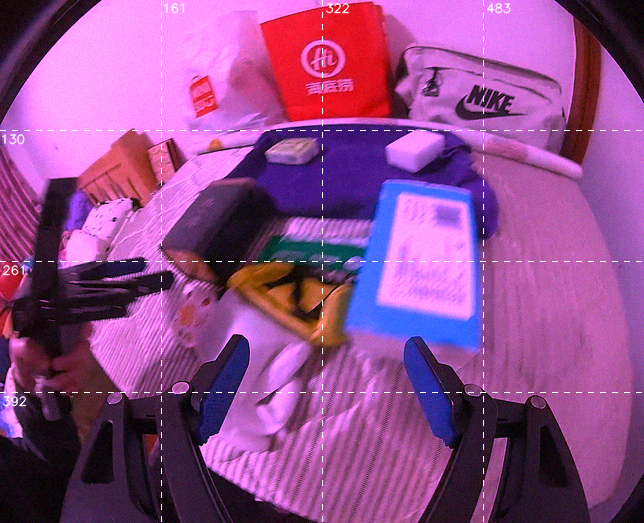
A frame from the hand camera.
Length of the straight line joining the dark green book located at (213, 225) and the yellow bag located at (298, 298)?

Close to 121 mm.

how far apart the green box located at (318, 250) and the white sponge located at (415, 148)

188 mm or so.

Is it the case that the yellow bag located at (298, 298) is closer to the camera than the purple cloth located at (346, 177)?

yes

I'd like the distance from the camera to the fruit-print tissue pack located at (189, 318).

I'd say 235 mm.

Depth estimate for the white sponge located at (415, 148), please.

282 mm from the camera.

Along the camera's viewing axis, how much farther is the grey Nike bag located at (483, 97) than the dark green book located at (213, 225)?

Estimated 50 mm.

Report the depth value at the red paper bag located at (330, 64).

Estimated at 350 mm.

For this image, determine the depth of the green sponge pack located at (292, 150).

Around 355 mm.

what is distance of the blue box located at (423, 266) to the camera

I'd estimate 163 mm.

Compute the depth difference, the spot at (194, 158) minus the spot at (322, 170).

Close to 173 mm.

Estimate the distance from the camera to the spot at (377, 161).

Estimated at 342 mm.

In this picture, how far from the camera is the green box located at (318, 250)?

Approximately 264 mm.

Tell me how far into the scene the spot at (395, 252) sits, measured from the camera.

I'd estimate 174 mm.

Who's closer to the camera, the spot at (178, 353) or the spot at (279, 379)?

The spot at (279, 379) is closer to the camera.

